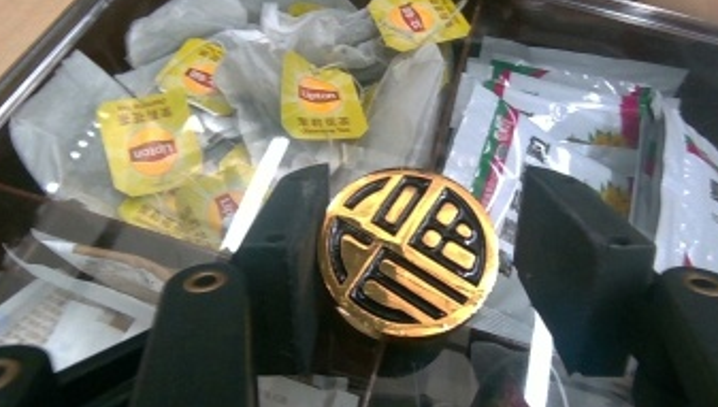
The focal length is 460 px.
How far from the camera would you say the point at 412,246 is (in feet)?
0.286

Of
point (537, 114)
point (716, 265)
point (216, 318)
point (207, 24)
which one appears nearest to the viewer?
point (216, 318)

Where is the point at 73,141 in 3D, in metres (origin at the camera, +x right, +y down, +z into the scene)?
(-0.086, -0.019, 0.143)

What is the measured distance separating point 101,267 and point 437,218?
91 mm

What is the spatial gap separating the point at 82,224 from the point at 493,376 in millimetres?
114

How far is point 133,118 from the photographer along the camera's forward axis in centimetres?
15.3

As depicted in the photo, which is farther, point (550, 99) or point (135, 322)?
point (550, 99)

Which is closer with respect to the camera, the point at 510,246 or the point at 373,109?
the point at 510,246

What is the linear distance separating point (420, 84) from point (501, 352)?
0.084 meters

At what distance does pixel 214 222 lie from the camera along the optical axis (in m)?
0.146

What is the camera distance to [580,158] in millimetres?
140

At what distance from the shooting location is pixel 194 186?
149 millimetres

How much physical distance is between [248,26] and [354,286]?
0.487 ft

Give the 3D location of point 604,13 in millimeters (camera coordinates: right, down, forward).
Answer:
(88, -68, 159)

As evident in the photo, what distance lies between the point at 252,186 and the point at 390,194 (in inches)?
2.64

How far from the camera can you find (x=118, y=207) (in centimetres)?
14.6

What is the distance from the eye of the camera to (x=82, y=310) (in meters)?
0.145

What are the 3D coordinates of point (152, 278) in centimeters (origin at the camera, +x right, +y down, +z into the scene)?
(-5.4, 1.9, 12.4)

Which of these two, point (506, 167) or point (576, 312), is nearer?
point (576, 312)

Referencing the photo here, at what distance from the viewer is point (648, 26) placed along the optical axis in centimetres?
15.7

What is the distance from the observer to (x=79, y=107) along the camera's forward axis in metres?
0.148

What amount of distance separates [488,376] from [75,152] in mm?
133

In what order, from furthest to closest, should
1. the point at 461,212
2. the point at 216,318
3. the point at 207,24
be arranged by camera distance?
the point at 207,24 > the point at 461,212 > the point at 216,318
